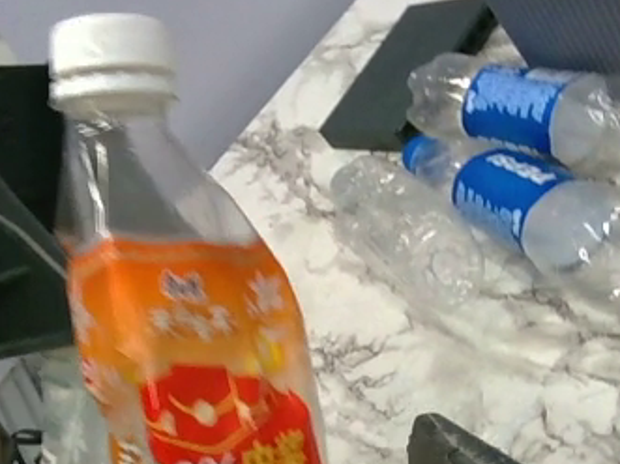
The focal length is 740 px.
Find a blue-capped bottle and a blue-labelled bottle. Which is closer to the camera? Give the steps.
Blue-capped bottle: at (605, 126), depth: about 44.5 cm
Blue-labelled bottle: at (589, 234), depth: about 38.5 cm
Comparison: 38.5 < 44.5
Closer to the camera: blue-labelled bottle
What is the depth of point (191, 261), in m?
0.15
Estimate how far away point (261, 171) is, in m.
0.76
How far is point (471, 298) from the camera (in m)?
0.48
